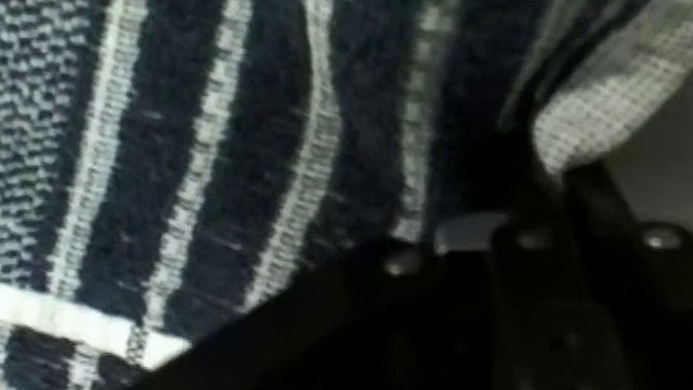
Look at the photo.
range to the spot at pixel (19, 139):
0.177 m
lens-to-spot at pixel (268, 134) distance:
0.165 m
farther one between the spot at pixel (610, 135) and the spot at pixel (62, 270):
the spot at pixel (62, 270)
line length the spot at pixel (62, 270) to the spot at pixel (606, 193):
0.102 m
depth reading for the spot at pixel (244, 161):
0.168 m
